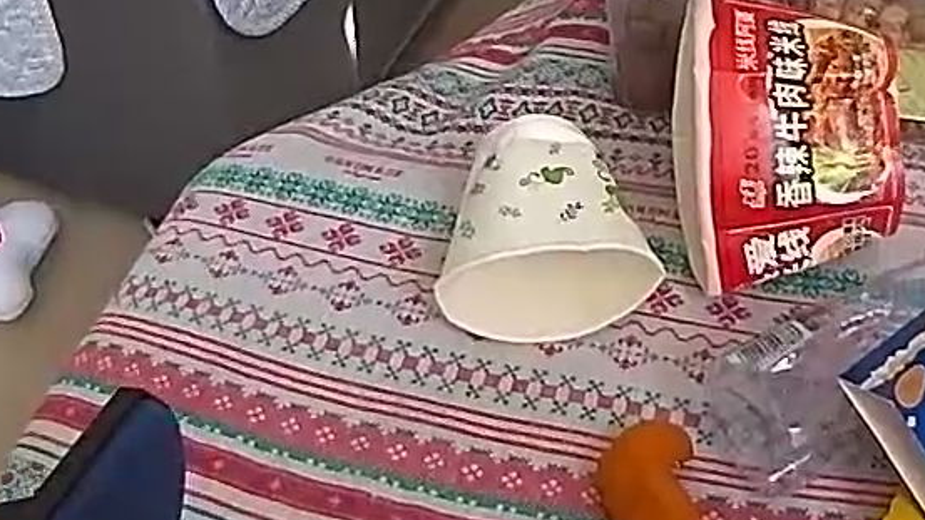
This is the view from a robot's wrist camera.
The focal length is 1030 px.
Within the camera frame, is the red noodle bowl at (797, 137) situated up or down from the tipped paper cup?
up

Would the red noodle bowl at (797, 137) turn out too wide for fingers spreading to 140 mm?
Nope.

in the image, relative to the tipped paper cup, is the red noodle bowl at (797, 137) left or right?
right

